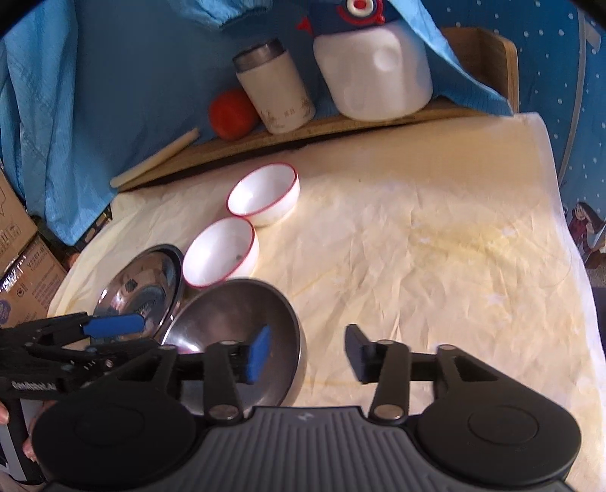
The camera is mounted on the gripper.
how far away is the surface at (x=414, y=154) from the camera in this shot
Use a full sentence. From the viewpoint of this photo, the surface at (x=414, y=154) is 268 mm away.
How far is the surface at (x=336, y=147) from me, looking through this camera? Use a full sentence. The depth of the surface at (x=336, y=147) is 327 mm.
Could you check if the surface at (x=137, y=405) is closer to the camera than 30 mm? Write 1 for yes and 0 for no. 0
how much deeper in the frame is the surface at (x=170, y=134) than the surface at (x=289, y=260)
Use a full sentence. The depth offset of the surface at (x=170, y=134) relative to the surface at (x=289, y=260) is 156 mm.
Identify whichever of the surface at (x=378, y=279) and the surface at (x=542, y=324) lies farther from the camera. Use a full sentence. Of the surface at (x=378, y=279) and the surface at (x=542, y=324), the camera is farther from the surface at (x=378, y=279).
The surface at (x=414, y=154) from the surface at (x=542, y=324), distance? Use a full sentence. The 3D distance between the surface at (x=414, y=154) and the surface at (x=542, y=324) comes to 209 mm.
